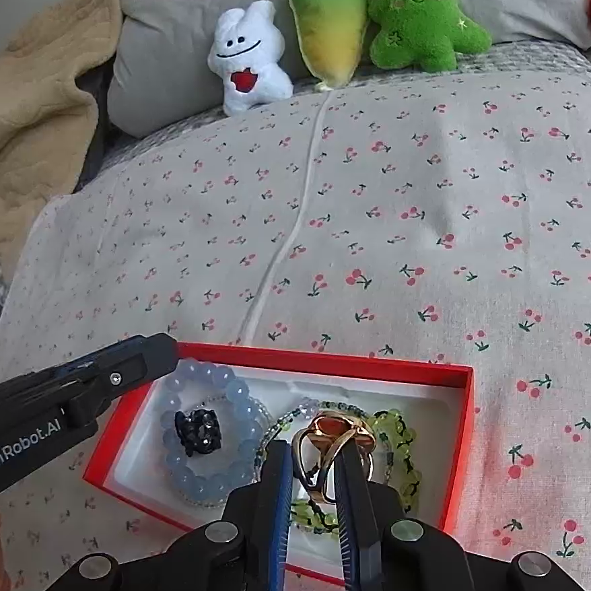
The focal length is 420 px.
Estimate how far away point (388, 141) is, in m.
0.326
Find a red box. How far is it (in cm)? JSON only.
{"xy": [437, 390], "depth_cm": 16.8}
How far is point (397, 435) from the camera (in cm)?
16.7
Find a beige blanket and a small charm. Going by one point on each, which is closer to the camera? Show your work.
Beige blanket: at (7, 144), depth: about 65.7 cm
Small charm: at (198, 427), depth: about 19.4 cm
Comparison: 19.4 < 65.7
Closer: small charm
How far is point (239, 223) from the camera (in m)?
0.370
